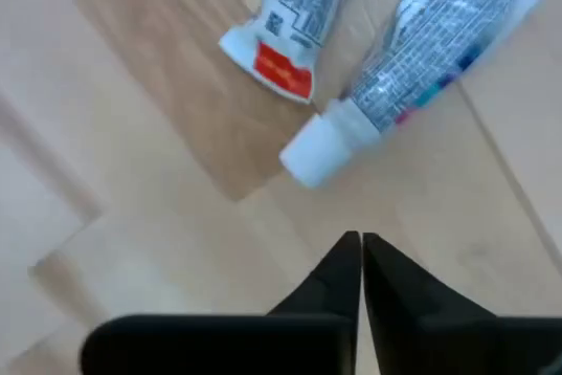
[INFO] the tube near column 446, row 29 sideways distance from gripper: right: 0.021 m
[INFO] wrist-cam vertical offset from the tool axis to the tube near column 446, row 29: up: 0.064 m
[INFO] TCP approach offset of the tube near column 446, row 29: 0.006 m
